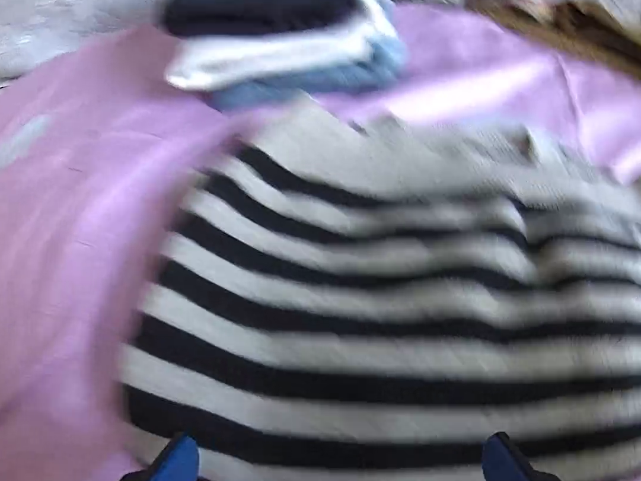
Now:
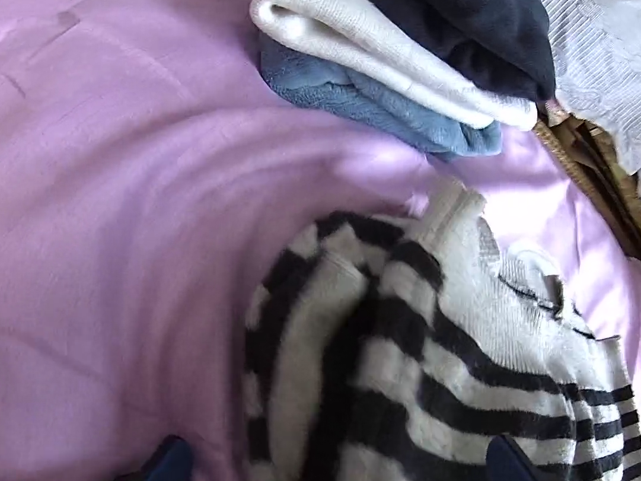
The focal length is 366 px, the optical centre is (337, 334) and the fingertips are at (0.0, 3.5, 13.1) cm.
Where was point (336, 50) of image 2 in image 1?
[228, 74]
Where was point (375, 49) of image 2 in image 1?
[243, 60]
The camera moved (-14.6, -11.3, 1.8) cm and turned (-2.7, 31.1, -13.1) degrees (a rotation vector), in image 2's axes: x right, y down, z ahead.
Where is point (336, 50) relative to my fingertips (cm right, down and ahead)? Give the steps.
In image 1: (228, 74)
Lens distortion: too large to triangulate
Depth ≈ 14.2 cm
Right of the camera ≈ -0.1 cm
Down from the camera ≈ -14.2 cm
Offset = (right, down, depth) - fingertips = (-0.1, -14.2, 14.2) - (0.0, 3.5, 13.1) = (-0.1, -17.7, 1.1) cm
Between the fingers? no
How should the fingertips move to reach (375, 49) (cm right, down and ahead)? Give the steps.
In image 1: (243, 60)
Lens distortion: too large to triangulate
Depth ≈ 14.1 cm
Right of the camera ≈ 1.9 cm
Down from the camera ≈ -14.3 cm
Offset = (right, down, depth) - fingertips = (1.9, -14.3, 14.1) - (0.0, 3.5, 13.1) = (1.9, -17.8, 1.0) cm
Between the fingers? no
